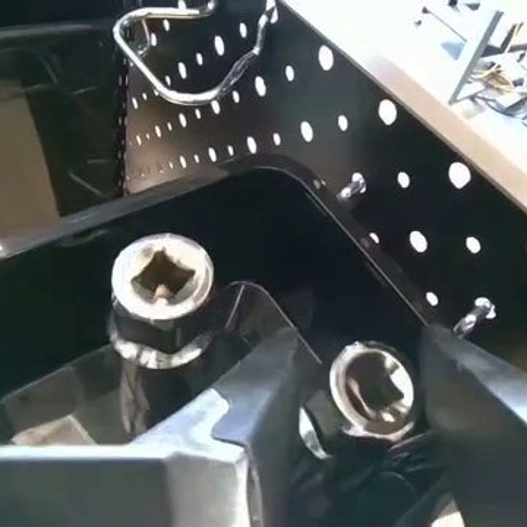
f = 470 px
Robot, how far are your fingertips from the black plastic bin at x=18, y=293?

roughly 3.2 in

